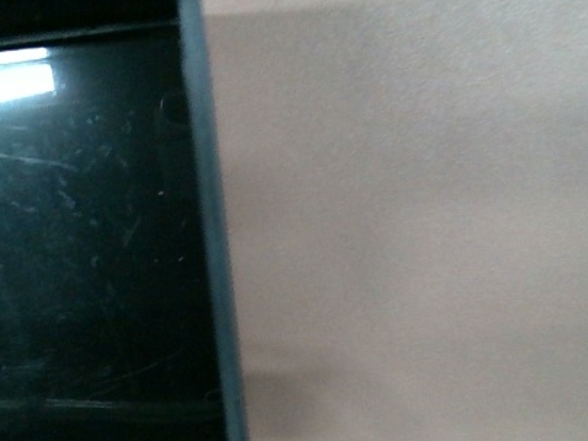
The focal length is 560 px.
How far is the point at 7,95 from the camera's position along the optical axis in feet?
0.618

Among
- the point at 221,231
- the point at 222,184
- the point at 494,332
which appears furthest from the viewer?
the point at 494,332

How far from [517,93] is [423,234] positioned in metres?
0.057

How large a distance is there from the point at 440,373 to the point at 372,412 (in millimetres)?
31

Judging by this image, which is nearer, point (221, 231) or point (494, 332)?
point (221, 231)

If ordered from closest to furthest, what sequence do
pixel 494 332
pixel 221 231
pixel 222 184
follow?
pixel 221 231, pixel 222 184, pixel 494 332

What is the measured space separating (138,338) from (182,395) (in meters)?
0.028

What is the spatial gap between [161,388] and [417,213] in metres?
0.117

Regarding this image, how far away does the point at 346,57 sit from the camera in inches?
7.87

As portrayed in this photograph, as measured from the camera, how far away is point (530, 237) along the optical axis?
215 mm

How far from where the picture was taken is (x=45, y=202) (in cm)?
19.6

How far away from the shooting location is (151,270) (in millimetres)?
203

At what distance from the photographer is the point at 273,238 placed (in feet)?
0.692

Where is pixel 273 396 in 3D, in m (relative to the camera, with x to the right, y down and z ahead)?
(-0.008, 0.072, 0.224)

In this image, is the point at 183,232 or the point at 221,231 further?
the point at 183,232

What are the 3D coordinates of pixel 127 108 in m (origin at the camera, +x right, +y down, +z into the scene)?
(-0.057, -0.038, 0.191)

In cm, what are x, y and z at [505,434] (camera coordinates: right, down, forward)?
(8.6, 8.8, 23.2)

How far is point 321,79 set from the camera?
7.91 inches

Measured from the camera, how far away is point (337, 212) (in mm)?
210

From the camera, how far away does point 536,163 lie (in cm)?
21.0

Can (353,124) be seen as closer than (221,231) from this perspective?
No

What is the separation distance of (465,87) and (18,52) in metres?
0.153

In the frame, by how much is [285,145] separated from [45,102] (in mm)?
85
